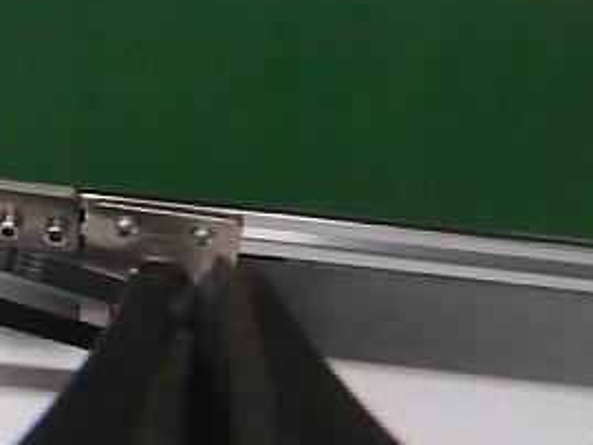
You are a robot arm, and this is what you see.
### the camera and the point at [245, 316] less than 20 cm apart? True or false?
true

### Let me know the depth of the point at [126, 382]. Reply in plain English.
9.5 cm.

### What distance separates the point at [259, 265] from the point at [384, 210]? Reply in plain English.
They're about 8.3 cm apart.

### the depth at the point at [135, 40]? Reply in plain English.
About 38.9 cm from the camera.

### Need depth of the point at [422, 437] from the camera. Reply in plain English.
Estimated at 38.0 cm.

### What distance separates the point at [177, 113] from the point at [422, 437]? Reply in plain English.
Looks like 13.6 cm.

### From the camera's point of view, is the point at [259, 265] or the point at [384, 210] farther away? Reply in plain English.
The point at [259, 265] is deeper.

